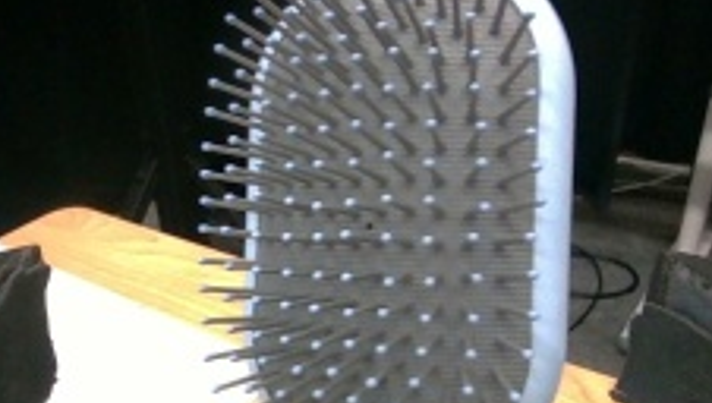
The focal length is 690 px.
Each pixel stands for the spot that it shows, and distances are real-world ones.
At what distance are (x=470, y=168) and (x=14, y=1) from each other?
122.4 cm

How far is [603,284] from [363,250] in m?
1.537

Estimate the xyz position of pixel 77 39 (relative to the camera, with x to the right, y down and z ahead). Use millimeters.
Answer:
(-533, -311, 1272)

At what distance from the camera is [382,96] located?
12.5cm

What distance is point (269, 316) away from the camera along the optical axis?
135mm

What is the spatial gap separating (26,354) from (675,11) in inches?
69.91

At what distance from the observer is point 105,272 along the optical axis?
457 mm

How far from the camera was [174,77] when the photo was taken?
4.525 feet

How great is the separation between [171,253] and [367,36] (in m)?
0.387

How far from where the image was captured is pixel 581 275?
5.253ft

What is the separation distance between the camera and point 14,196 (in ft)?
3.952

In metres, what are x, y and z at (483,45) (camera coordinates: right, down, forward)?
(0.022, -0.027, 0.124)

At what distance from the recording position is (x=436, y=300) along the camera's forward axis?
4.99 inches

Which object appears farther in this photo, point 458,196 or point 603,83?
point 603,83

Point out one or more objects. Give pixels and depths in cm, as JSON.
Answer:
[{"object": "pale blue plastic paddle hairbrush", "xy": [414, 231], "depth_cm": 12.7}]

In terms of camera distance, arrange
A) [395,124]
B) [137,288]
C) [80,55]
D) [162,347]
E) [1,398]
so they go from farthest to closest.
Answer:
[80,55], [137,288], [162,347], [395,124], [1,398]

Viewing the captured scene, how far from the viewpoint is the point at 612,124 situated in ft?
5.272

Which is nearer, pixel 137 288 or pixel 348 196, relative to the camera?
pixel 348 196
